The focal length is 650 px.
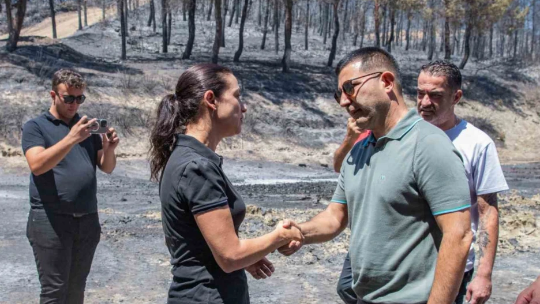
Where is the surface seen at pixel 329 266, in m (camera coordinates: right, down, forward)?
(0.70, 1.36, 7.66)

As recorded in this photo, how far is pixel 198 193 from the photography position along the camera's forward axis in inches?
90.2

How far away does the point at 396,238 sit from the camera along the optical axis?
7.65 ft

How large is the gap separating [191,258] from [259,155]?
20.8 metres

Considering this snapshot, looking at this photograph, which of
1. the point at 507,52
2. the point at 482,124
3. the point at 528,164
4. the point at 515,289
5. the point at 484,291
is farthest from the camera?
the point at 507,52

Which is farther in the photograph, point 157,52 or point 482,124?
point 157,52

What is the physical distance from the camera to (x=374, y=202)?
2.36 metres

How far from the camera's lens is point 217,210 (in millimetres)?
2291

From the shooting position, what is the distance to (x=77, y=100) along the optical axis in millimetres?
4158

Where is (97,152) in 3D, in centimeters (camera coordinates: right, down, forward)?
(-116, 0, 441)

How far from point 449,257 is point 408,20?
185 ft

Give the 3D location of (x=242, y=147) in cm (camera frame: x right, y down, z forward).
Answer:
(-100, -17, 2369)

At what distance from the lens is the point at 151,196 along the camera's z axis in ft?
45.6

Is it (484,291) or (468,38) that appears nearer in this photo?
(484,291)

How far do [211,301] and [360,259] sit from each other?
581mm

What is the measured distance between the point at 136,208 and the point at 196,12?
58.9 metres

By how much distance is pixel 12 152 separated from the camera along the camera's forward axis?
1946 centimetres

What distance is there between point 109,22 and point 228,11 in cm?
2207

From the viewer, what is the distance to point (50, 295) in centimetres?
392

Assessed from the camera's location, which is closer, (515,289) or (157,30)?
(515,289)

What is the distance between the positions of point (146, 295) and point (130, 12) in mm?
66259

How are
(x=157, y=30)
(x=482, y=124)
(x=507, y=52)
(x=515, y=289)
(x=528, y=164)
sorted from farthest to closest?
(x=507, y=52) > (x=157, y=30) > (x=482, y=124) > (x=528, y=164) > (x=515, y=289)

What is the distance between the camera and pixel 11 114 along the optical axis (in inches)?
837
